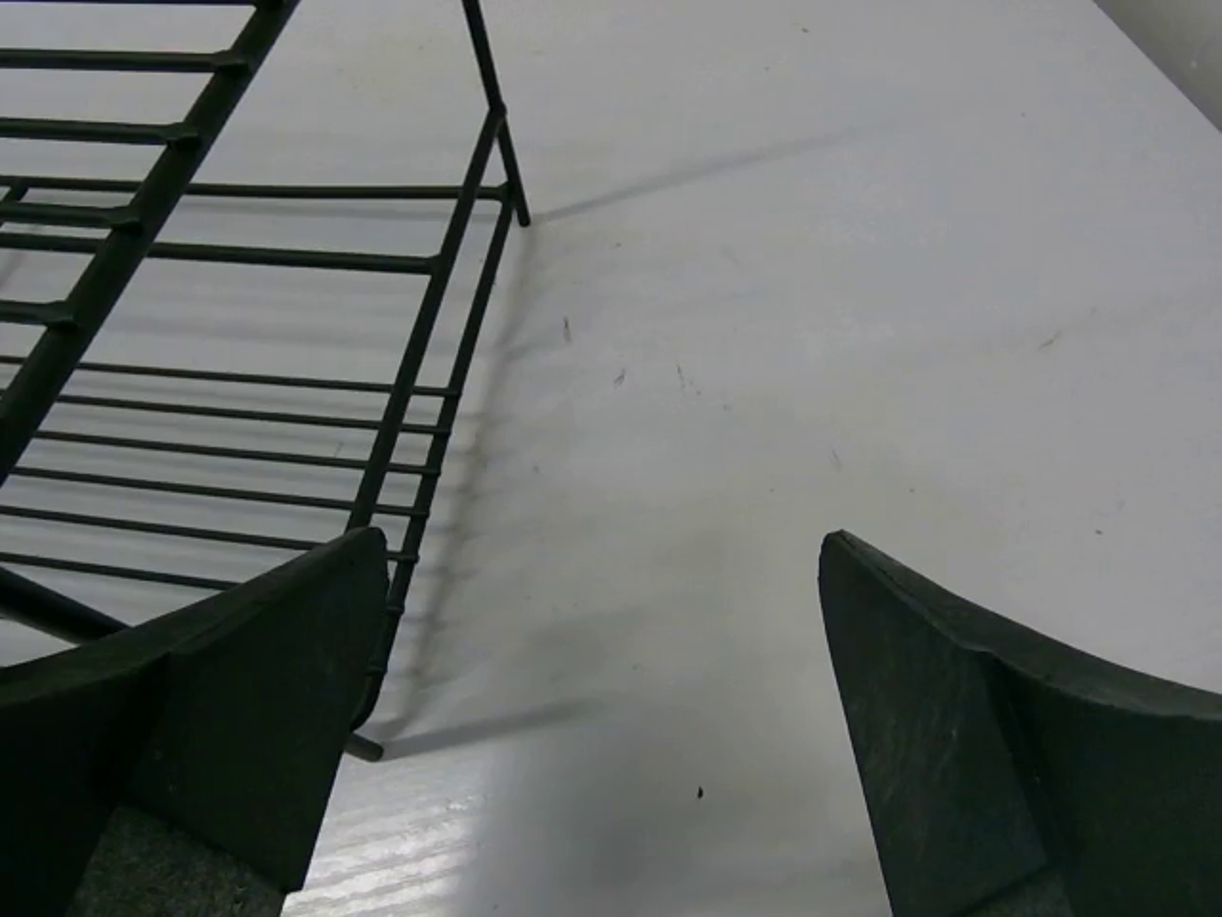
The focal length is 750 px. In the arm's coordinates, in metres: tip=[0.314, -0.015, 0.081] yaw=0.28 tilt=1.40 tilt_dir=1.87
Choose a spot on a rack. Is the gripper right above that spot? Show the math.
Rack: pixel (125, 228)
Going straight down, the gripper lands at: (630, 648)
Error right in the image ≈ -0.059 m
Error up in the image ≈ 0.020 m
Image right, in the arm's axes = (cos(yaw), sin(yaw)) = (cos(0.28), sin(0.28)) = (0.961, 0.276)
Image up, in the arm's axes = (-sin(yaw), cos(yaw)) = (-0.276, 0.961)
Move = error right * image right + error up * image up = -0.059 * (0.961, 0.276) + 0.020 * (-0.276, 0.961) = (-0.062, 0.003) m
Goal = tip + move = (0.314, -0.015) + (-0.062, 0.003) = (0.252, -0.012) m
Distance to move = sqrt((-0.062)^2 + 0.003^2) = 0.062 m
Lined up (within 0.02 m)? 0.062 >= 0.02, so no
